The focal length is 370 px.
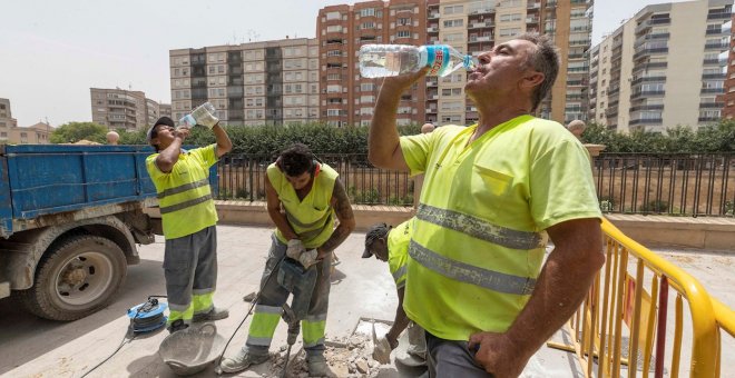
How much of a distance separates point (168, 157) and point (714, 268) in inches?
286

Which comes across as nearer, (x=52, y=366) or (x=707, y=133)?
(x=52, y=366)

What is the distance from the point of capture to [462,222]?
1.27m

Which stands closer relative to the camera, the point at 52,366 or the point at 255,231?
the point at 52,366

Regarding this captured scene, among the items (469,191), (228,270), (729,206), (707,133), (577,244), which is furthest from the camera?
(707,133)

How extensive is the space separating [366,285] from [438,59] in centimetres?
360

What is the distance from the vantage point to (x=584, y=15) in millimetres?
64562

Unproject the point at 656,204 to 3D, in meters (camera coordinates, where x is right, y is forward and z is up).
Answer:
(6.32, 8.00, -0.33)

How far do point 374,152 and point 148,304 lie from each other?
3.21 meters

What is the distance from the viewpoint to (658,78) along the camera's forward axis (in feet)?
223

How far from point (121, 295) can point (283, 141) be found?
33933 millimetres

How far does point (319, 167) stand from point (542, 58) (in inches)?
72.3

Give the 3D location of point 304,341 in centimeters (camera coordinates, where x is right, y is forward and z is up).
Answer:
(-51, 296, -124)

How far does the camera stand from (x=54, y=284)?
11.8ft

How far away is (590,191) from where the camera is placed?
105 cm

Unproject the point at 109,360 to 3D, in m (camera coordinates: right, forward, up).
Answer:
(-2.15, 3.05, -1.44)

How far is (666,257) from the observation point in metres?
5.82

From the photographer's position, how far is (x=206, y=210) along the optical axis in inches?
140

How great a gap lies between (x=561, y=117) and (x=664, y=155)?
42.6 m

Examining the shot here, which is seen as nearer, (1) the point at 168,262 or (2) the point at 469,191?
(2) the point at 469,191

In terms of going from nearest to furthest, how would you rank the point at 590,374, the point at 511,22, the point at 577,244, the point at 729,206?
the point at 577,244
the point at 590,374
the point at 729,206
the point at 511,22

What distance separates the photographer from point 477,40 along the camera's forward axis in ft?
202

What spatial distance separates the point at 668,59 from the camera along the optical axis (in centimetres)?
6744
